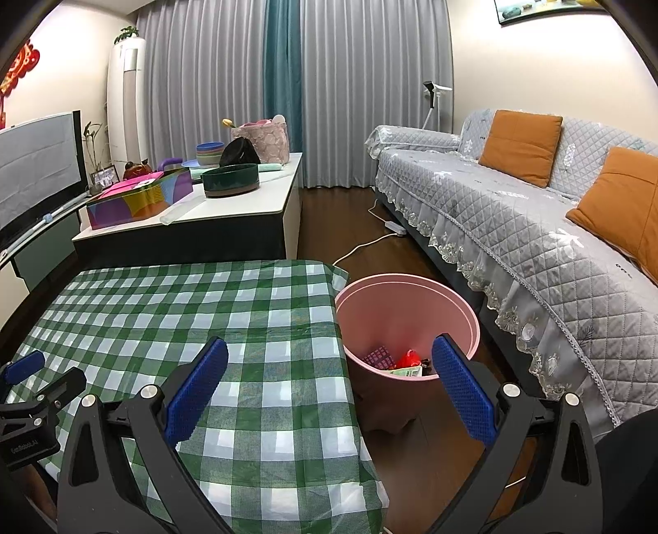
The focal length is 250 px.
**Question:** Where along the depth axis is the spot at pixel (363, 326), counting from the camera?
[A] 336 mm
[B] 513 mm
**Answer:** B

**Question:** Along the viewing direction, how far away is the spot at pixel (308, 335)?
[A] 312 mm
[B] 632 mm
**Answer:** A

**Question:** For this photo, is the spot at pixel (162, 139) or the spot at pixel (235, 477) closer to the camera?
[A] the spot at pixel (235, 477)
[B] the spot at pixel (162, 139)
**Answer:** A

